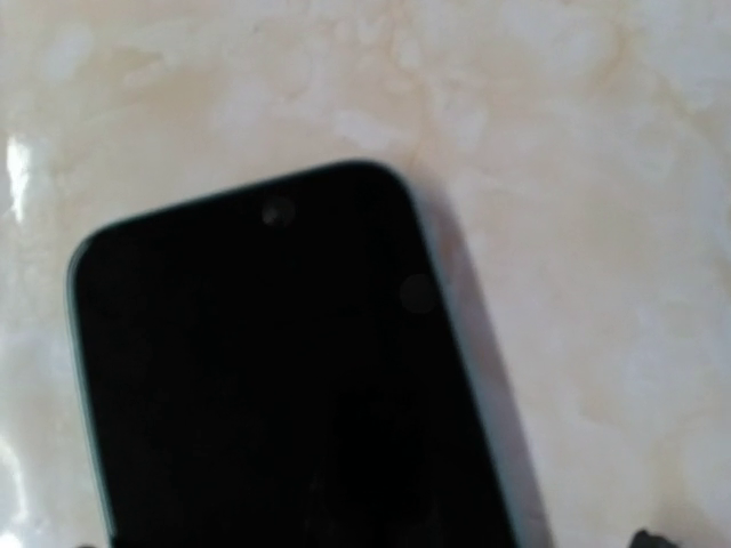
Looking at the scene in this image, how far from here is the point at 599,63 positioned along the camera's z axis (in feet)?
0.428

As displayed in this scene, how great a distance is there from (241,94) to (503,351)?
0.081 m

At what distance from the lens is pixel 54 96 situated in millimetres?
131

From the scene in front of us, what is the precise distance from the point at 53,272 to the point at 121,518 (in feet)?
0.181

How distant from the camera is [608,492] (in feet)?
0.339

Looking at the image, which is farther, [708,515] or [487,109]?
[487,109]

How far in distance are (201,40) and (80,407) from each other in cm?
8.9

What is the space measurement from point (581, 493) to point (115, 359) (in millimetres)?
92

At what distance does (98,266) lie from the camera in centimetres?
10.9

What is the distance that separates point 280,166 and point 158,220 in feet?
0.095

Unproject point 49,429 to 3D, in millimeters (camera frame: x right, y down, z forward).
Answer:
(-63, 32, 109)

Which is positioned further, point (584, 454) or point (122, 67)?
point (122, 67)

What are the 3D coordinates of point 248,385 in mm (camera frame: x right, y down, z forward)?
(-20, 20, 102)

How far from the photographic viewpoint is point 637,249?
4.61 inches

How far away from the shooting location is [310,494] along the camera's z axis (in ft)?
0.317

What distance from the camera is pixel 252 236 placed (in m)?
0.110

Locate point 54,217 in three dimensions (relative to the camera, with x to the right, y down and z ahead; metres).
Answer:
(-0.069, -0.013, 0.122)

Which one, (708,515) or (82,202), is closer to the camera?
(708,515)

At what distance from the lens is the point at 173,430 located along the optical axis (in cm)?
10.1

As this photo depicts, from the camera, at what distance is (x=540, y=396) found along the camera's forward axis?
0.357 ft

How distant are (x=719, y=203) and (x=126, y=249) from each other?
129mm
